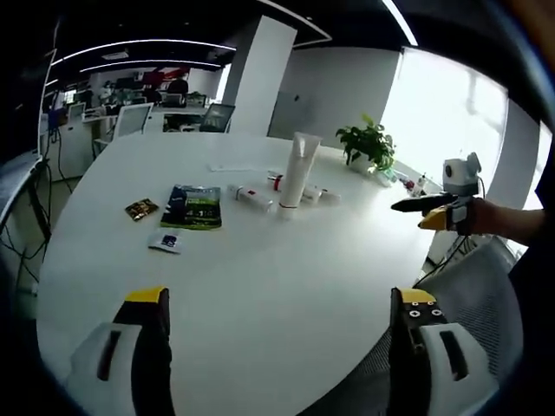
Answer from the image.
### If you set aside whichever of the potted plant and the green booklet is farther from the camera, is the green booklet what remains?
yes

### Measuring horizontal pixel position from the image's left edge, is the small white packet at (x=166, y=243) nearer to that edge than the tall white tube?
yes

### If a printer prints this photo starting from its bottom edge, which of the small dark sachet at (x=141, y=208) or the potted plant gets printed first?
the small dark sachet

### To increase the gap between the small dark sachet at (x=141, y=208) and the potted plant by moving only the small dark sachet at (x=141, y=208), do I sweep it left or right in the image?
left

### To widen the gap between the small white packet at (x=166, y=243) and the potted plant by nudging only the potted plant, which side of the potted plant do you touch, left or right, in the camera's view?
left

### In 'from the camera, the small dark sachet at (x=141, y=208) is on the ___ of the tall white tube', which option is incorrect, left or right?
right

